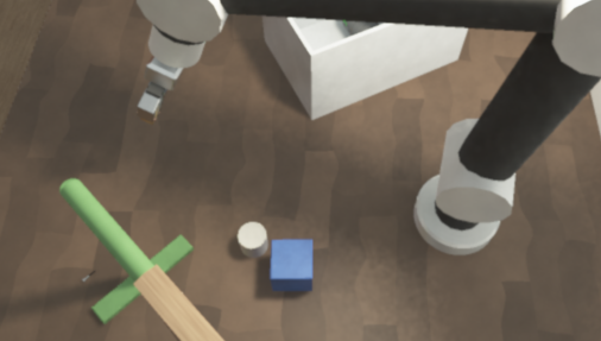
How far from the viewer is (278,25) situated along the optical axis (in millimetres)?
939

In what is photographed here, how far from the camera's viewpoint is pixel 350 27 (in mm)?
1019

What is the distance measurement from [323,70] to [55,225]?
0.480 metres

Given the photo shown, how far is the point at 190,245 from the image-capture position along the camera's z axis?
34.22 inches

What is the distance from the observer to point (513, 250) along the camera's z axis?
0.862 m

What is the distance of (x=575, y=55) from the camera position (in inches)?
18.44

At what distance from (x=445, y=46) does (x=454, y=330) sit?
1.573 feet

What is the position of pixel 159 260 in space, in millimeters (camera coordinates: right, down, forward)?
(-208, 133, 857)

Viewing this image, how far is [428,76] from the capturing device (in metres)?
1.025

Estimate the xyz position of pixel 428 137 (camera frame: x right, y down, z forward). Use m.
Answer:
(0.217, -0.057, 0.963)

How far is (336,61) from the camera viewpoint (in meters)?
0.876

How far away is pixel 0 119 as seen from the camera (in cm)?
175.8

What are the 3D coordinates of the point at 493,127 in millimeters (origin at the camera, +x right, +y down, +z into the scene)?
(216, -48, 630)

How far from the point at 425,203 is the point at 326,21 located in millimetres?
428

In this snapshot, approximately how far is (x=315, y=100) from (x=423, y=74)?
225mm

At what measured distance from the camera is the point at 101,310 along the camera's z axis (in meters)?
0.824
